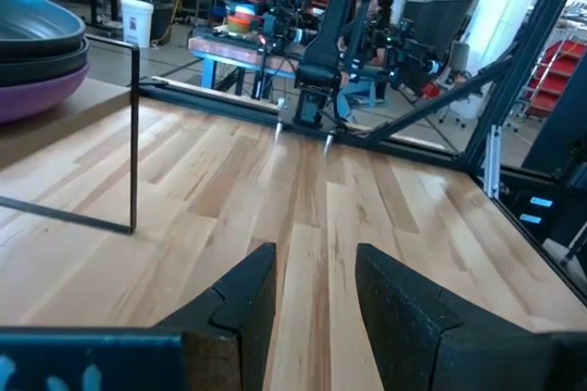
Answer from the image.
What distance lies between the thin black post at pixel [136, 135] and the tips of the gripper? No need to be exact. Reply in plain English. Straight-line range from the fingertips to the thin black post at pixel [136, 135]: 25cm.
What distance lies between the purple plate at pixel [4, 91] and the tips of the gripper? No need to be exact. Reply in plain English. Straight-line range from the fingertips to the purple plate at pixel [4, 91]: 16cm.
